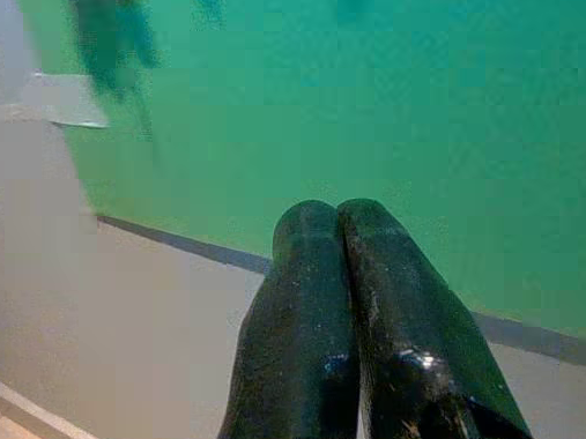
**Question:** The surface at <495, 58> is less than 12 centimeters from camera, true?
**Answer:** No.

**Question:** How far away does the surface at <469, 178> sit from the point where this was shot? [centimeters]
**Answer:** It's about 24.3 centimeters away.

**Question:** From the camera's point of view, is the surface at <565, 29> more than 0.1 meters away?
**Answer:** Yes.

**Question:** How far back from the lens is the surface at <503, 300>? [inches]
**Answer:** About 10.6 inches from the camera.

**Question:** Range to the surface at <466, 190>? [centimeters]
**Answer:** The surface at <466, 190> sits about 24.7 centimeters away.

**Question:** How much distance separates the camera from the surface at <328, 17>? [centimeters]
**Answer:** 23.7 centimeters.

